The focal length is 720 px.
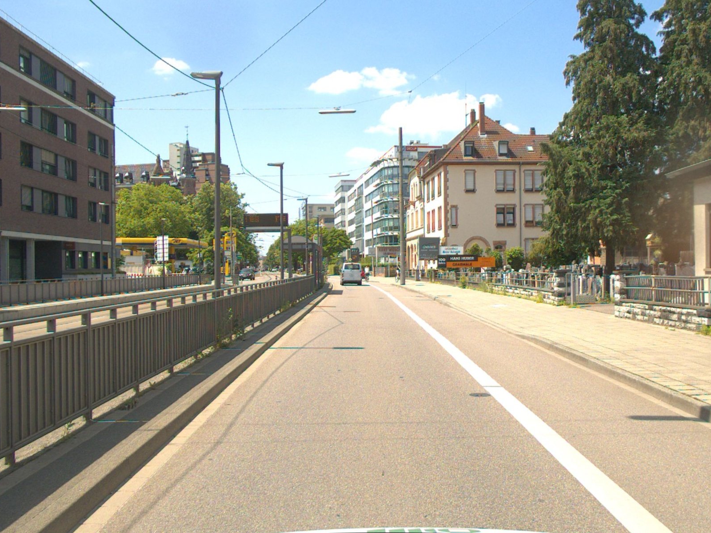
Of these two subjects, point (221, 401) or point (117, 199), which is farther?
point (117, 199)

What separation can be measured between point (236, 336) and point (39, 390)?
6814 millimetres

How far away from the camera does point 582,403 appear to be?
7.96 m

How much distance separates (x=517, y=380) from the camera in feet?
31.4

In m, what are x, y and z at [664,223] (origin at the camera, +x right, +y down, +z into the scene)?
(14.58, -1.95, 33.25)

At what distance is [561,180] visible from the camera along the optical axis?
32050 millimetres

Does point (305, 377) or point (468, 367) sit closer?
point (305, 377)

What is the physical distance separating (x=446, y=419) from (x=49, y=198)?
54.9 metres

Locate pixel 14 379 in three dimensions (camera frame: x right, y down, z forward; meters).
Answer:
(-2.33, 0.74, 5.03)

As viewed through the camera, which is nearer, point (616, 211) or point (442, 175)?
point (616, 211)

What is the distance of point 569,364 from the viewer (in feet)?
37.0

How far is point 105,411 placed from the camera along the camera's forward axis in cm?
665

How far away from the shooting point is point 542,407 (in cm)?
769

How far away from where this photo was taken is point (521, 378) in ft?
31.9

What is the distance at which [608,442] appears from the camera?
6095 millimetres

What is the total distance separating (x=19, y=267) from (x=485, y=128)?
155 ft

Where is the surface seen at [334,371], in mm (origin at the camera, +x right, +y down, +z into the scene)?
(-298, 1427, 10193)

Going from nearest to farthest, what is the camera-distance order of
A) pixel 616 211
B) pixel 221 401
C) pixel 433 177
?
pixel 221 401, pixel 616 211, pixel 433 177

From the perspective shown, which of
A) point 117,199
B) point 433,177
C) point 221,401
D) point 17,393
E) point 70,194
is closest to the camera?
point 17,393

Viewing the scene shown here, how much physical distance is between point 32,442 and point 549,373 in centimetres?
703

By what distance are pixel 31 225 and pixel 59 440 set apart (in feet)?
167

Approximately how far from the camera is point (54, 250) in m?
57.5

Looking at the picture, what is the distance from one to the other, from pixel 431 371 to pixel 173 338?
362cm
